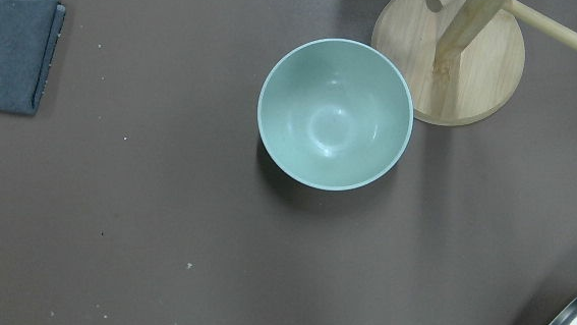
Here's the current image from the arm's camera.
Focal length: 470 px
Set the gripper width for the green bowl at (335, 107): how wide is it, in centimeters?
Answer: 13.4 centimeters
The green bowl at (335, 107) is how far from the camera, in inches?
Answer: 17.9 inches
